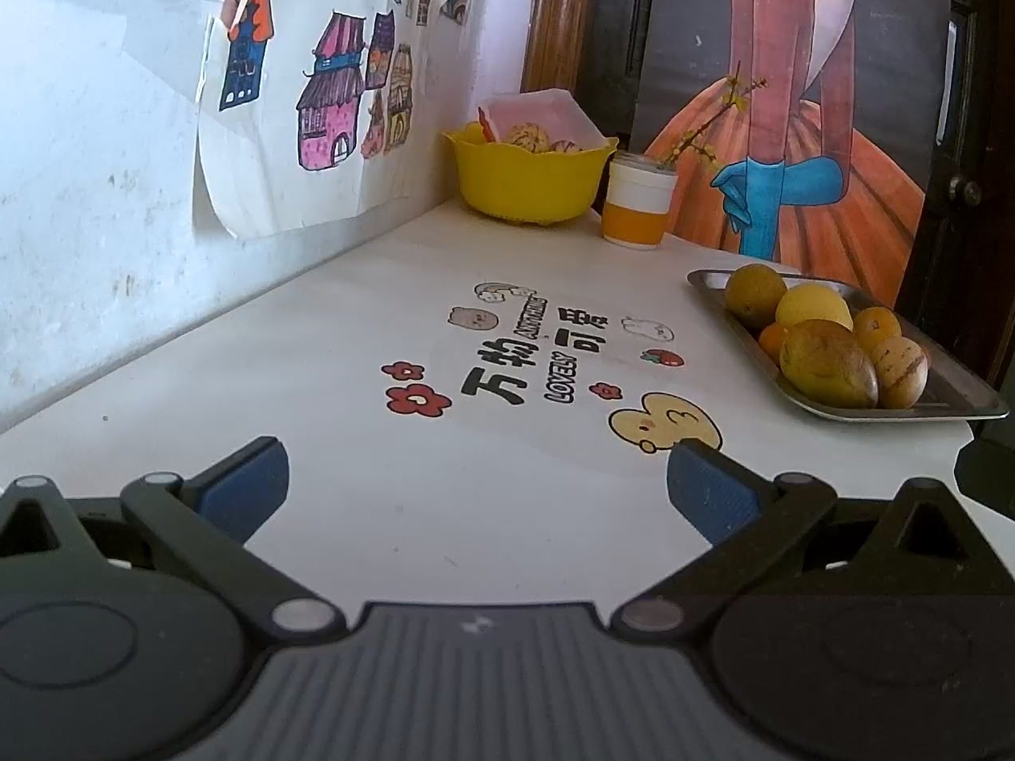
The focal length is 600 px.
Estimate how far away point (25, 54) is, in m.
0.157
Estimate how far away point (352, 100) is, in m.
0.418
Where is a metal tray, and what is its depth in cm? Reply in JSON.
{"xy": [956, 395], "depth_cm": 33.3}
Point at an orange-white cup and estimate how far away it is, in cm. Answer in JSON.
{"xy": [640, 189], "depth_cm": 66.4}
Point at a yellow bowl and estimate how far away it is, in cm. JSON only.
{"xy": [506, 182], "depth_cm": 65.9}
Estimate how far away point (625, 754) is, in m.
0.037
